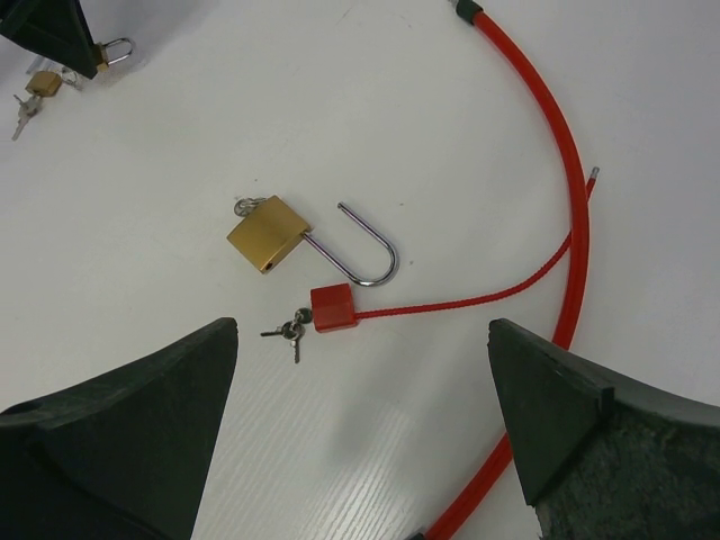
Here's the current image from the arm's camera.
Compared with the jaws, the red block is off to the left.
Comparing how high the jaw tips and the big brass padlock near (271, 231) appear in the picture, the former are lower.
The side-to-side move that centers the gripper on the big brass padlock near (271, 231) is 7.7 cm left.
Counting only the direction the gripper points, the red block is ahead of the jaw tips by 11.6 cm.
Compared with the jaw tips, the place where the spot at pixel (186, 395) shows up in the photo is lower.
